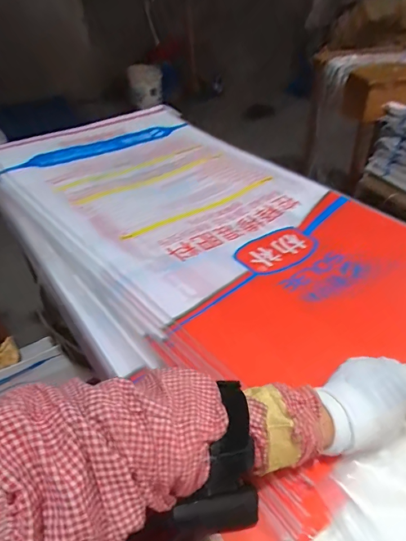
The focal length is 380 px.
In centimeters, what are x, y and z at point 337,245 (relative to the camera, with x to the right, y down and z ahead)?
(20.7, -3.7, 57.1)

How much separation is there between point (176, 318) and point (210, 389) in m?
0.190

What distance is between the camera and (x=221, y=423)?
254 millimetres

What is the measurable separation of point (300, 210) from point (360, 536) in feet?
1.675

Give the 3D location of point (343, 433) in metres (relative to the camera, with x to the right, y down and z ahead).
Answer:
(0.113, 0.130, 0.277)

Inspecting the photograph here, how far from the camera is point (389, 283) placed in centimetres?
50.6

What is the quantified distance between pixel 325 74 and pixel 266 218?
1529 millimetres

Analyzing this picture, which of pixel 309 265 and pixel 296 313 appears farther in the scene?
pixel 309 265

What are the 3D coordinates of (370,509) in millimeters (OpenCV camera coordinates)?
(140, 199, 277)

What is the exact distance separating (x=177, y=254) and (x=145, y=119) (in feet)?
1.770

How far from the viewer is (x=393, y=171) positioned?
6.055 ft

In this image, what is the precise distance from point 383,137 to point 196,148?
4.593 ft

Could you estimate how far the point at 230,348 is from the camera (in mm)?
443

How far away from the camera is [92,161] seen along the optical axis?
0.846m

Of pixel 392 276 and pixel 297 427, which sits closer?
pixel 297 427

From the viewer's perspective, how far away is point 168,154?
87.9cm

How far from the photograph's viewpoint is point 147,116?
997 millimetres

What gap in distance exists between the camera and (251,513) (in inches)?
10.78

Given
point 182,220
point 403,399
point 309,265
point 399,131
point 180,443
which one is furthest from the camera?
point 399,131

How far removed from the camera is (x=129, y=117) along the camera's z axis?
3.248ft

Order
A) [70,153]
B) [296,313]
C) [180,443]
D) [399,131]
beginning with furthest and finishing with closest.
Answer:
[399,131], [70,153], [296,313], [180,443]

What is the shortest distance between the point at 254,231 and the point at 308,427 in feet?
1.352

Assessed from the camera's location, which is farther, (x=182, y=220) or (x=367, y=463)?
(x=182, y=220)
